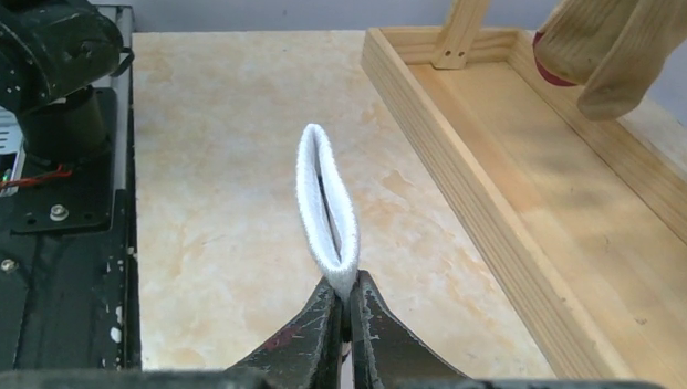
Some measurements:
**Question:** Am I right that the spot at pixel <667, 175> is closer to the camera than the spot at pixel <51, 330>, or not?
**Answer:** No.

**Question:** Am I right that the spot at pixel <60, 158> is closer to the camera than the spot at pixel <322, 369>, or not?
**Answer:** No.

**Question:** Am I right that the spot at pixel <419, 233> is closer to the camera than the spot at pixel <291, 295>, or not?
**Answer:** No.

